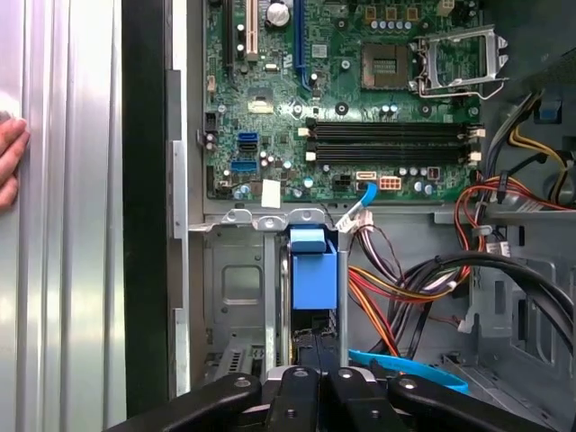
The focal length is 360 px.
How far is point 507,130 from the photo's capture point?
0.309 metres

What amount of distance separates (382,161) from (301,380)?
24.0 cm

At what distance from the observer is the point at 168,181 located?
0.532 feet

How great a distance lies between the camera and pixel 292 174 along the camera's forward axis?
1.044 feet

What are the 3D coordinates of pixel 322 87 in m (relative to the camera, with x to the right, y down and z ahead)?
(0.032, -0.120, 0.322)

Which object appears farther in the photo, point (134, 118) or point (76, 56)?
point (76, 56)

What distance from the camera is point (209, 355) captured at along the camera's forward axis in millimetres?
322

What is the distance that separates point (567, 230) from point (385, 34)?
0.722ft

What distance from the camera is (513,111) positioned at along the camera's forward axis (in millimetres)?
332

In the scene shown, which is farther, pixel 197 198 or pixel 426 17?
pixel 426 17

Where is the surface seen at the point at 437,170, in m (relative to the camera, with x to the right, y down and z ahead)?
(0.135, -0.044, 0.318)

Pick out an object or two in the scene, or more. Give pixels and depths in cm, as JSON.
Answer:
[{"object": "disk", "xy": [313, 275], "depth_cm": 17.8}, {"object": "green motherboard", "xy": [342, 80], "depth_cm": 32.2}]

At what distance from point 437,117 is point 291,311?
24.0 centimetres

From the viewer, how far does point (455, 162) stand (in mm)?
319

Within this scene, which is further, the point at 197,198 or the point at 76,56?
the point at 76,56

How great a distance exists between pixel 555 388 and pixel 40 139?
1.533 feet

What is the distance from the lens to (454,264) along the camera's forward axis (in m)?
0.276

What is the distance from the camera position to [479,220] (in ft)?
1.005
